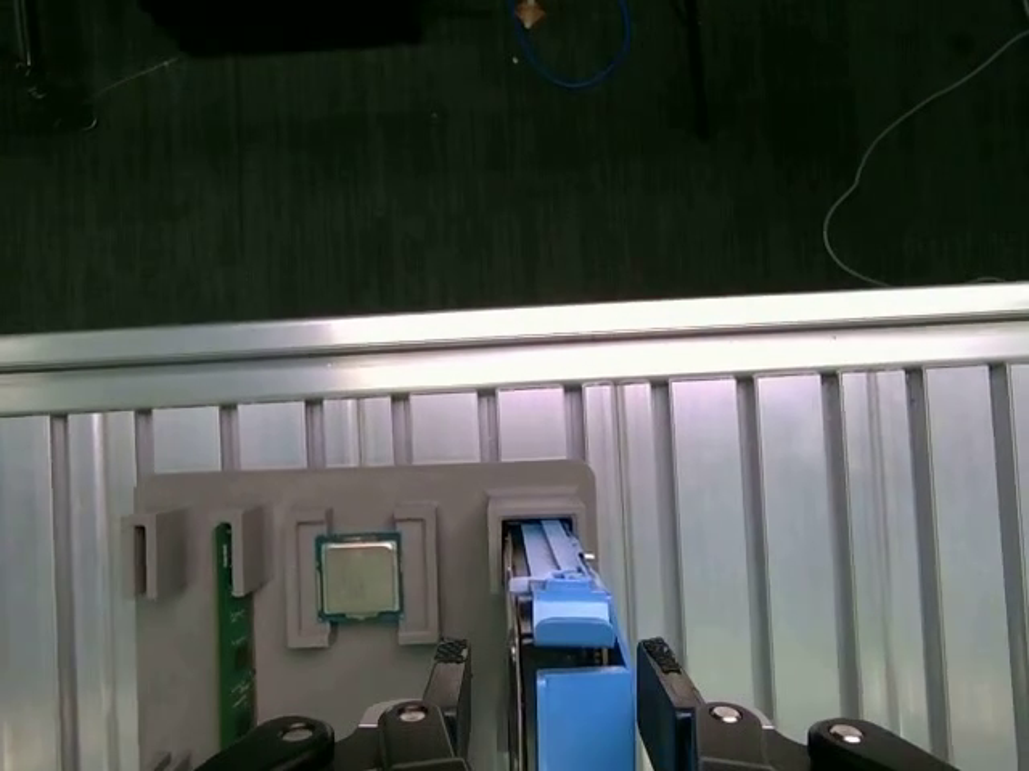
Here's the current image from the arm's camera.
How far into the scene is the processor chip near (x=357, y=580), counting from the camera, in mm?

Approximately 269 mm.

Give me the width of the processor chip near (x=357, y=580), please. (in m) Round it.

Approximately 0.03 m.

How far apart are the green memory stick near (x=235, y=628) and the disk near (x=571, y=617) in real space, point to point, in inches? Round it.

Approximately 7 in.

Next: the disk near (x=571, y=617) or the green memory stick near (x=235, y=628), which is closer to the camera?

The disk.

